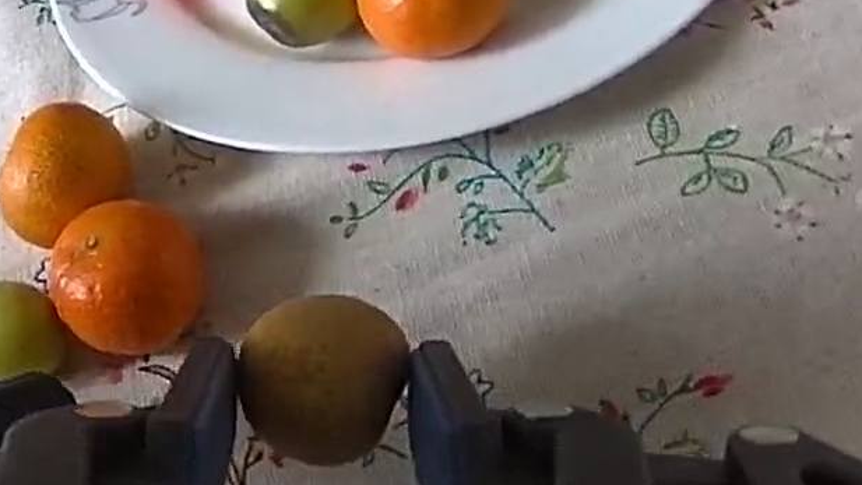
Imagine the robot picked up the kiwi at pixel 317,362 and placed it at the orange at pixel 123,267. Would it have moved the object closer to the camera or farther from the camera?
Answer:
farther
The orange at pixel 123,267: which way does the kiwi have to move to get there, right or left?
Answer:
left
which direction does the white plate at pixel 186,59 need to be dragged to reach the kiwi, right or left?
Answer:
right
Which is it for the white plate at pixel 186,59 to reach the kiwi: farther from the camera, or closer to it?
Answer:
closer
